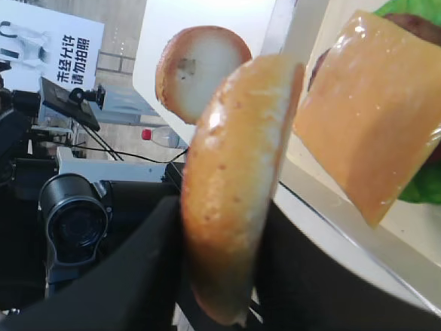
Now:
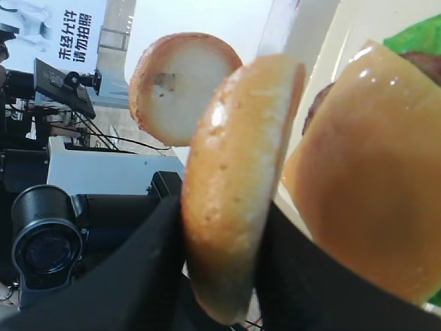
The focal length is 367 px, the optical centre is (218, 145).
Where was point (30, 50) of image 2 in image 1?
[29, 73]
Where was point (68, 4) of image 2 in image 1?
[67, 29]
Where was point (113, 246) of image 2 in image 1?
[133, 226]
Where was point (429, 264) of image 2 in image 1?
[406, 154]
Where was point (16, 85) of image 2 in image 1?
[21, 103]
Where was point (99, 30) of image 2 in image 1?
[97, 53]
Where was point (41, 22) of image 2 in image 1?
[40, 47]
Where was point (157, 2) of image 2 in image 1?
[165, 14]
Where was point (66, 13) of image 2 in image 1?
[65, 38]
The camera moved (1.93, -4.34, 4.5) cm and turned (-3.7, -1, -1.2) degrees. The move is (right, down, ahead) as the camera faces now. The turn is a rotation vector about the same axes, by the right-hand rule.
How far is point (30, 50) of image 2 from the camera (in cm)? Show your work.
Same point in image 1: (29, 73)
Lens distortion: small
Without the rotation = (29, 73) rotated by (3.7, 1, 1.2) degrees = (36, 45)
Disparity in x = 36 - 30 = 6 px, too small to triangulate
Estimated depth ≈ 246.5 cm
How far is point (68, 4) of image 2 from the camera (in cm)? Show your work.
Same point in image 1: (67, 29)
Lens distortion: small
Without the rotation = (67, 29) rotated by (3.7, 1, 1.2) degrees = (74, 0)
Disparity in x = 74 - 68 = 6 px, too small to triangulate
Estimated depth ≈ 242.9 cm
